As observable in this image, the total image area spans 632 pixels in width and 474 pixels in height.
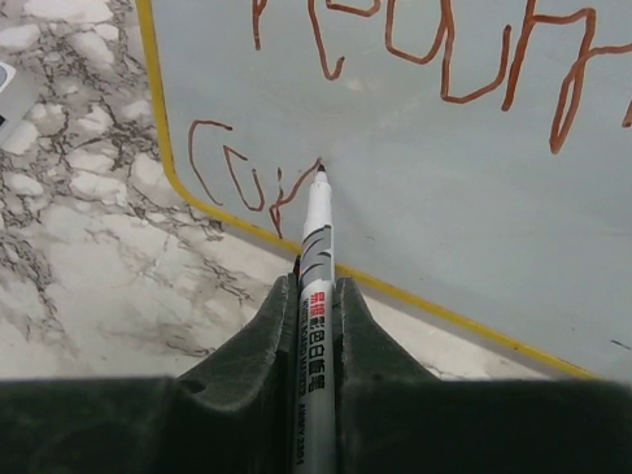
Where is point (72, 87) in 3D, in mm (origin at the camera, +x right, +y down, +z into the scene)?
(-142, -87, 299)

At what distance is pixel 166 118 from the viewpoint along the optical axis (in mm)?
210

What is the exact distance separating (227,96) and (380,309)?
121 mm

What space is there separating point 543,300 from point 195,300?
0.518 feet

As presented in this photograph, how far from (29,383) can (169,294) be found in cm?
22.3

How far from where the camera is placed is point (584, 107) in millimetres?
127

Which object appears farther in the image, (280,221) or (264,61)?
(280,221)

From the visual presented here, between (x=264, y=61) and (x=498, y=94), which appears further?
(x=264, y=61)

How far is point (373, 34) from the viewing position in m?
0.138

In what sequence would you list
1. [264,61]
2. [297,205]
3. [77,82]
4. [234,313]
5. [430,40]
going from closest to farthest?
[430,40], [264,61], [297,205], [234,313], [77,82]

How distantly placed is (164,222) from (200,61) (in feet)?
0.369

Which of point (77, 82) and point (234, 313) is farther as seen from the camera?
point (77, 82)

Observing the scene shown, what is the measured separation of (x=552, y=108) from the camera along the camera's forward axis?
131 millimetres

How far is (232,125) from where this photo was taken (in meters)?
0.192

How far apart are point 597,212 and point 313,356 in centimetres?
9.8

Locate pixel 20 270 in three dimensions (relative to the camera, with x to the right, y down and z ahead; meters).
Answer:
(-0.151, 0.017, 0.266)

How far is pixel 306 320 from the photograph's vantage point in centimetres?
12.5

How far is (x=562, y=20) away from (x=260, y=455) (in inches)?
4.47

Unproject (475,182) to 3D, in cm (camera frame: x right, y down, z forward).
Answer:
(5.1, -1.7, 15.8)

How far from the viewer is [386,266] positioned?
0.669ft

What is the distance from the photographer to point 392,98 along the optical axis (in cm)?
15.0

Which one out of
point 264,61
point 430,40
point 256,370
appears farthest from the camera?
point 264,61

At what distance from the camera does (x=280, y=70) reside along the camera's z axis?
161mm
